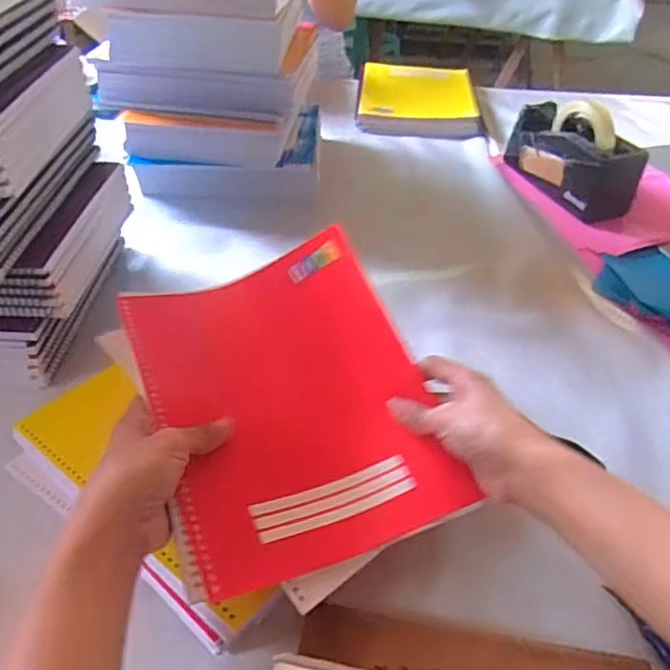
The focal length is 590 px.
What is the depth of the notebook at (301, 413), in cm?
42.7
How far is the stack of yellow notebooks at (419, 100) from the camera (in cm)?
105.2
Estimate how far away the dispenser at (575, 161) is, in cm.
81.4
